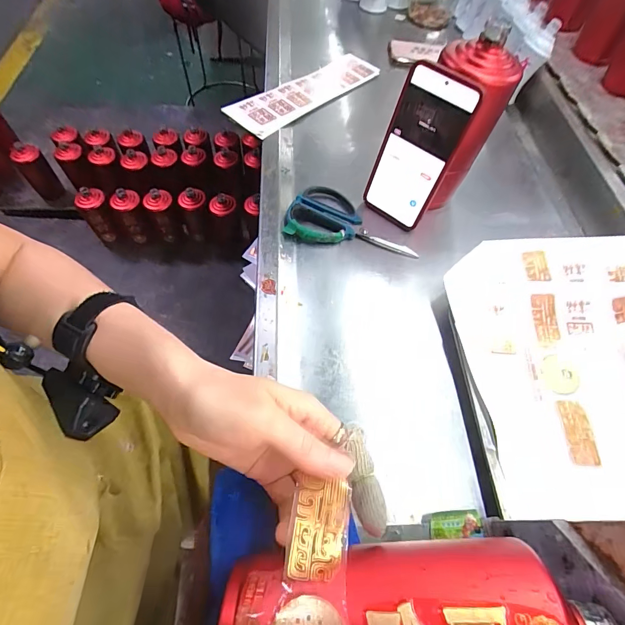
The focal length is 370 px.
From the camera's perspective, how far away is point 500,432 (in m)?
0.341

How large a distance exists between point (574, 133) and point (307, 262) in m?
0.481

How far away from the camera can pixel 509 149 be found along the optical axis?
0.610 meters

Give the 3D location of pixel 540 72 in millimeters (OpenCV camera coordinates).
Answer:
(413, -435, 667)

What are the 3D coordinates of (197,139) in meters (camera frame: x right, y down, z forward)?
(-0.379, -0.569, 1.205)

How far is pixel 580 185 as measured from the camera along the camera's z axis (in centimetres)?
54.6

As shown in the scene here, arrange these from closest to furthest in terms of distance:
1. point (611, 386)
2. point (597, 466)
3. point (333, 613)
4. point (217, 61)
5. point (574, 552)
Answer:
point (333, 613) → point (574, 552) → point (597, 466) → point (611, 386) → point (217, 61)

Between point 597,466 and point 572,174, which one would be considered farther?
point 572,174

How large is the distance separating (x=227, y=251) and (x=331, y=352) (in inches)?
33.76

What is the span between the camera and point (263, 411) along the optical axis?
0.681 feet

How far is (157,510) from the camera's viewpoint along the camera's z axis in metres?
0.328

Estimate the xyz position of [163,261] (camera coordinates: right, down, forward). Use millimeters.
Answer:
(-454, -155, 1123)

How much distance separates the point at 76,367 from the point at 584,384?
46.5cm

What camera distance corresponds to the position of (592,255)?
16.71 inches

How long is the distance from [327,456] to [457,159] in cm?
36.8

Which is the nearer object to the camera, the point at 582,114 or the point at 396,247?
the point at 396,247

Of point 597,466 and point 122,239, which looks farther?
point 122,239

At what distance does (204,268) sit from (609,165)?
3.184ft

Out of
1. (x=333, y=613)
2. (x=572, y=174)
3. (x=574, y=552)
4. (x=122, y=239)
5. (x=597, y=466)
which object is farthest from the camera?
(x=122, y=239)

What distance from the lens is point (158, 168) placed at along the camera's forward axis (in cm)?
114.2

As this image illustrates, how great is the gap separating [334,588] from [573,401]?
0.310 meters

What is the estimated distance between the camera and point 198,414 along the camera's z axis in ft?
0.672

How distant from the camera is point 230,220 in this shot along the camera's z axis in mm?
1138
